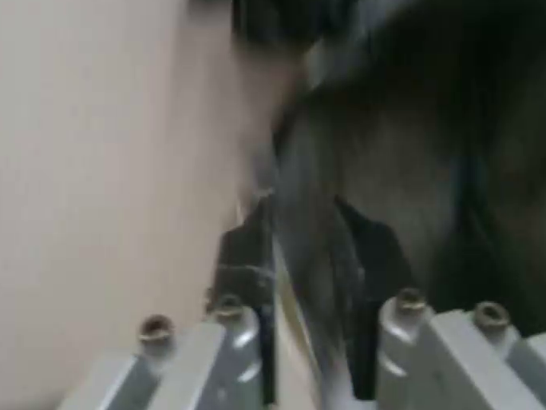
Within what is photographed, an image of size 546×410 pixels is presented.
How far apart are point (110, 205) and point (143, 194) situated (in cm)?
3.4

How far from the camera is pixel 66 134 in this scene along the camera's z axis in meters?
0.369

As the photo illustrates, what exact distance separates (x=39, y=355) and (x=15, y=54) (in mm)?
262

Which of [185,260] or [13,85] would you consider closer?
[13,85]

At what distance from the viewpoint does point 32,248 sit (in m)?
0.399

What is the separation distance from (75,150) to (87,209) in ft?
0.168

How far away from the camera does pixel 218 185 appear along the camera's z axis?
449 millimetres

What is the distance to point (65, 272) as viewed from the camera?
42.1cm

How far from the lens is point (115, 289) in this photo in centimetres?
45.2

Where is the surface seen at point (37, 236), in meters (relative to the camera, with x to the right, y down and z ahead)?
(-0.241, 0.024, 0.396)

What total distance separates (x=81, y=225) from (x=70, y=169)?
0.164ft

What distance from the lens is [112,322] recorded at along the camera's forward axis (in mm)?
468

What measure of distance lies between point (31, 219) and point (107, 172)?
8.2cm

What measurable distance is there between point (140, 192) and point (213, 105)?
10.5cm

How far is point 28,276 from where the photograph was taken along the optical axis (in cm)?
40.9

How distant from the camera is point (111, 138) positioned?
1.265 feet

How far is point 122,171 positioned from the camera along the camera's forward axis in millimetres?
402

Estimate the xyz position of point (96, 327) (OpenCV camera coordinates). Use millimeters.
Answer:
(-209, 108, 461)

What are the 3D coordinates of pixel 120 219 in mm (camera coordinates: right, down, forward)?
(-165, 12, 422)
